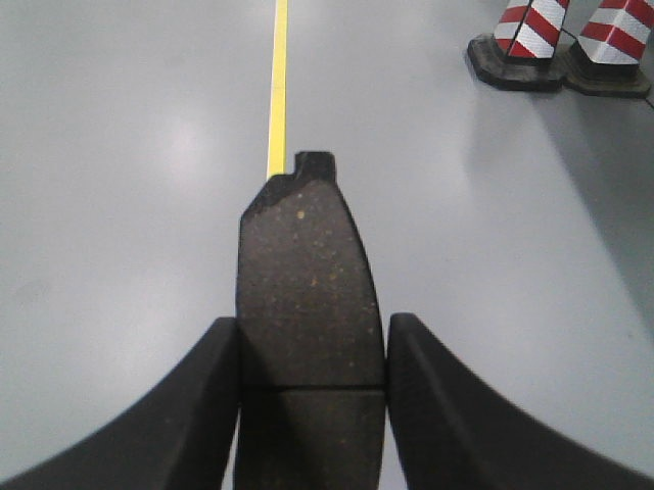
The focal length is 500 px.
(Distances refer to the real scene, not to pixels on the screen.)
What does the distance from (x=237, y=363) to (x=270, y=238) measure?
5.1 centimetres

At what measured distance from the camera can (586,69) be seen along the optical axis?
2087 millimetres

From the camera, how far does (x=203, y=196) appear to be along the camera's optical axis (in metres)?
1.525

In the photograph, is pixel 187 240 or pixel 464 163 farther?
pixel 464 163

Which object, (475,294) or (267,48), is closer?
(475,294)

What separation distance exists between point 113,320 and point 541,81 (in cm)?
177.3

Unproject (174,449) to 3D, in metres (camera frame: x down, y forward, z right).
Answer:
(0.030, 0.067, -0.019)

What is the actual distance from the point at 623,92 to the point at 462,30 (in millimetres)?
737

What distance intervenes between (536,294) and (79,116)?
60.24 inches

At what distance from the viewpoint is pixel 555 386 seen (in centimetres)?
98.2

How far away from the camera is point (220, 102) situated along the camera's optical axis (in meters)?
1.838

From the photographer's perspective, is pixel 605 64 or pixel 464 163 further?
pixel 605 64

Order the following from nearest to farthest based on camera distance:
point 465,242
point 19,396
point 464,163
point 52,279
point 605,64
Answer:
point 19,396
point 52,279
point 465,242
point 464,163
point 605,64

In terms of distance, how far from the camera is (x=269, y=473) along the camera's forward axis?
130 mm

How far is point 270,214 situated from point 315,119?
170.6 centimetres

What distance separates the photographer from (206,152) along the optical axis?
165.3 cm

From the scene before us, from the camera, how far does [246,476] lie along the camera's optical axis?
0.131 m

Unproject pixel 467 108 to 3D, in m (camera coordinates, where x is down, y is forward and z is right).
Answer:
(-0.437, 1.930, 0.582)

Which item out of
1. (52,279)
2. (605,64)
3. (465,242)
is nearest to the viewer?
(52,279)

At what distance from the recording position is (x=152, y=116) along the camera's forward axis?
69.26 inches

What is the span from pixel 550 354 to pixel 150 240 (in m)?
1.026

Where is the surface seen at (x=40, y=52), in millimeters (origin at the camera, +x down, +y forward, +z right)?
(-668, 1986, -1075)

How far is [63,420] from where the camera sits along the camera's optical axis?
3.518ft
